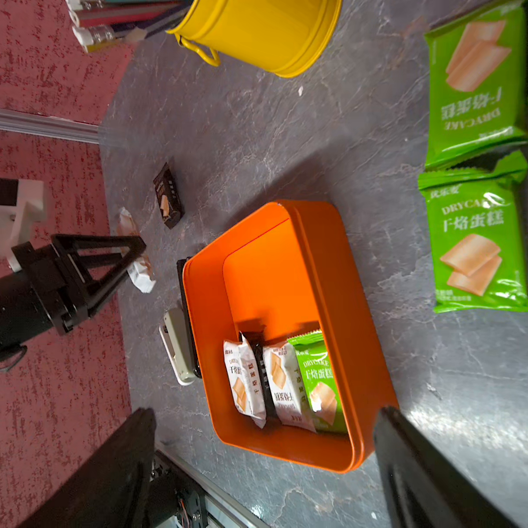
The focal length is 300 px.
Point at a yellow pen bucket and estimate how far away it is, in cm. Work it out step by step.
Location: (276, 34)
Opposite edges: (176, 38), (330, 38)
Size in the image = 330 - 176 = 154 px
Actual size ~ 12.2 cm
Depth = focal length * actual size / size in the image = 300 * 12.2 / 154 = 23.8 cm
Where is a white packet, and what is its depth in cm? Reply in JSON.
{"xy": [281, 360], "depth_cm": 28.4}
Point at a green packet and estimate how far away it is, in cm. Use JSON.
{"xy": [472, 196], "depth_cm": 16.6}
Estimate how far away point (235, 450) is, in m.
0.40
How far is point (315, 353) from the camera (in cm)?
25.9
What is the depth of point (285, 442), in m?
0.27
